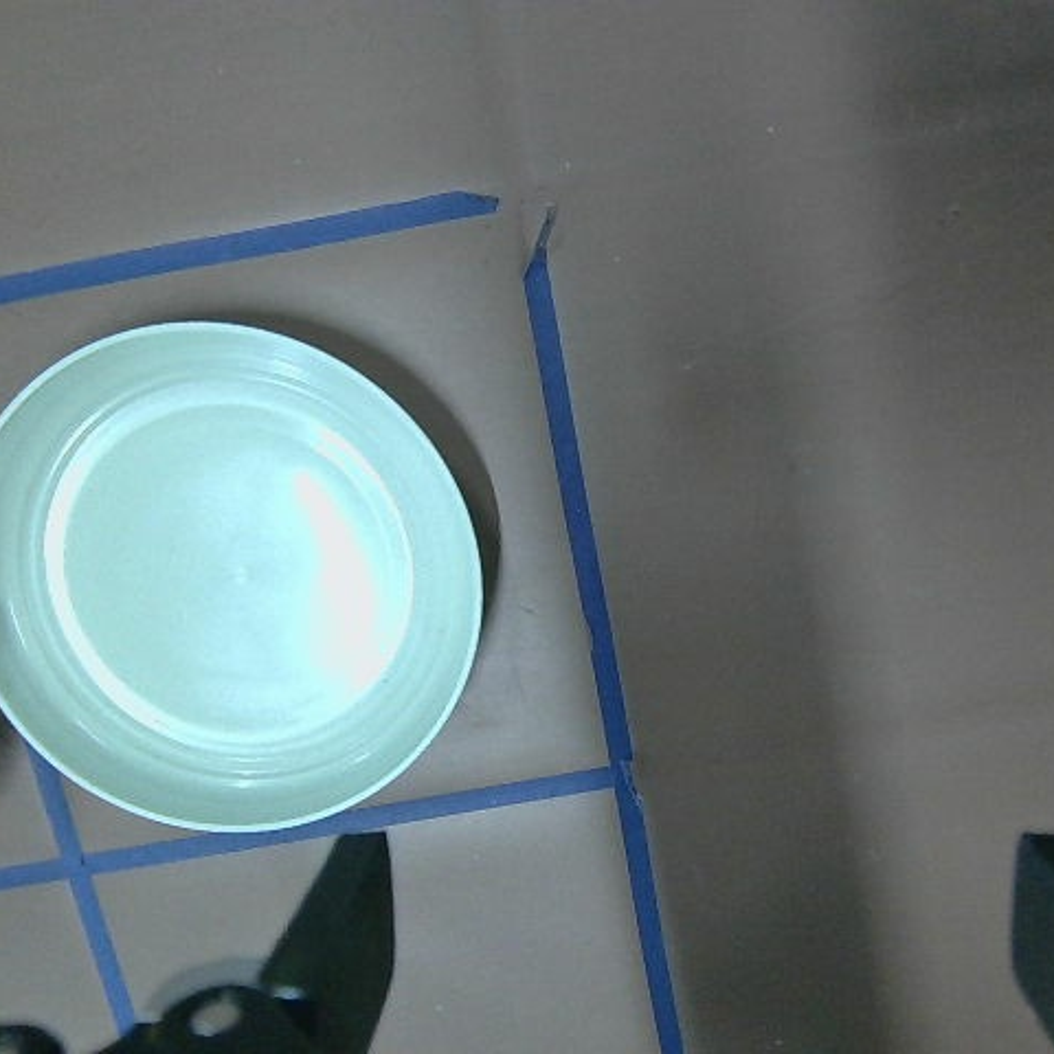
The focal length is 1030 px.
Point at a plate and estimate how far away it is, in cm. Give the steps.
Location: (218, 554)
Edge pixels: (217, 323), (217, 828)
Size in pixels = 828 - 323 = 505 px
Actual size: about 20.2 cm
Depth = focal length * actual size / size in pixels = 1030 * 20.2 / 505 = 41.2 cm
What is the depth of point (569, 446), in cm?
40.4
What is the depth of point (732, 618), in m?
0.422
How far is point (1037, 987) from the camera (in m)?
0.135
